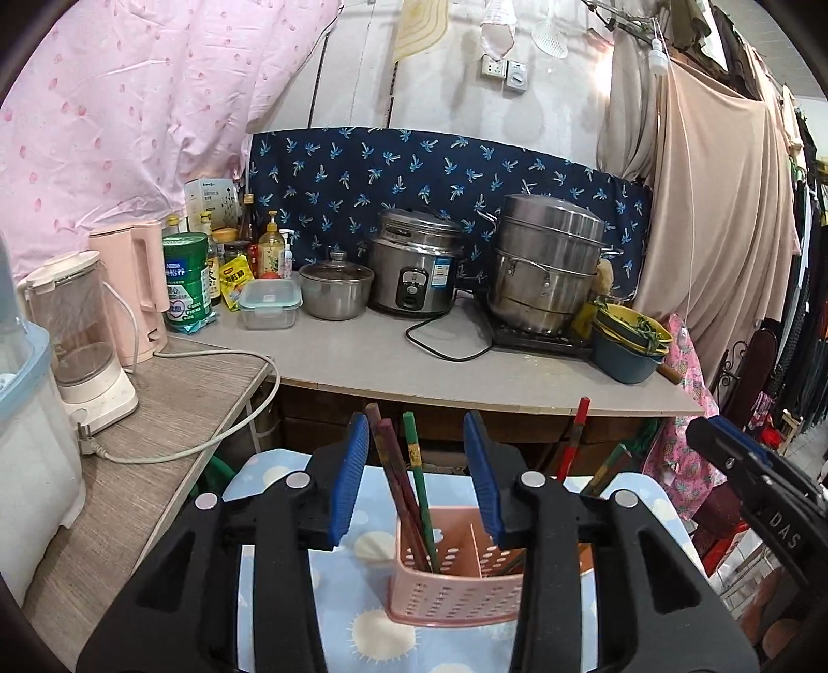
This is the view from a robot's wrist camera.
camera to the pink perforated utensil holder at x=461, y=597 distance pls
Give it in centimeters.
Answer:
About 18.3 cm.
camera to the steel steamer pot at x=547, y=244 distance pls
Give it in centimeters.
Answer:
About 64.7 cm.
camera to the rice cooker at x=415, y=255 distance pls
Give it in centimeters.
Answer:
About 75.1 cm.
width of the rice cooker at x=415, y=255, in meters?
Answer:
Just about 0.231 m.
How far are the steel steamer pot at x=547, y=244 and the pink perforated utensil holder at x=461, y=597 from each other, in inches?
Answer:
Roughly 26.4 in.
